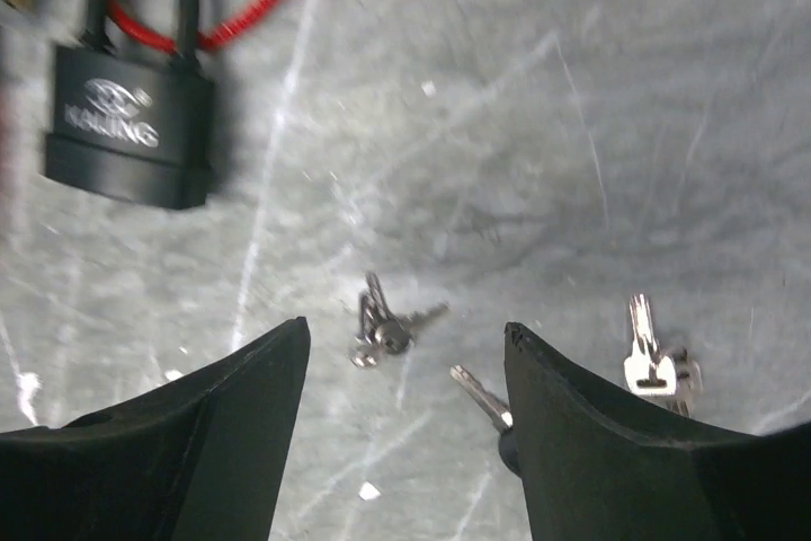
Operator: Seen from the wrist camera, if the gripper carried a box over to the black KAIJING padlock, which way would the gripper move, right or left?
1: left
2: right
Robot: 1
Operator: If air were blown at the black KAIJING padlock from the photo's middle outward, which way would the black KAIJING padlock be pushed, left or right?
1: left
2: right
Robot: 1
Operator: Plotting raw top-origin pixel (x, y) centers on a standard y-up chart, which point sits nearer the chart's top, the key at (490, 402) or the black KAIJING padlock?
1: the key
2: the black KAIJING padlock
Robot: 1
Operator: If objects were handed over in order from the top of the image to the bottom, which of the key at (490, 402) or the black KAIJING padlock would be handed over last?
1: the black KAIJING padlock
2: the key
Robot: 2
